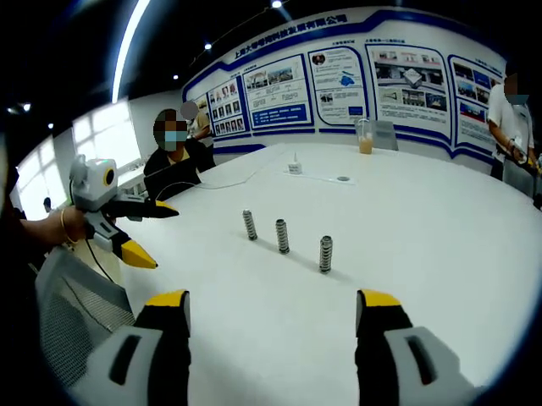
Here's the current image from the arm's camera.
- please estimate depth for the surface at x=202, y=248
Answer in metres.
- approx. 0.315 m
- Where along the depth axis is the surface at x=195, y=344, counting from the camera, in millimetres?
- approx. 148 mm
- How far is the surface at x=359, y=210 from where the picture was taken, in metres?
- approx. 0.351 m
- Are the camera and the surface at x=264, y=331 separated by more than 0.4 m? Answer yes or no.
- no
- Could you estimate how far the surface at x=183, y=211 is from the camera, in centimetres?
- approx. 47.4 cm
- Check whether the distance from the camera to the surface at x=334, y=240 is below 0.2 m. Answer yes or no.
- no
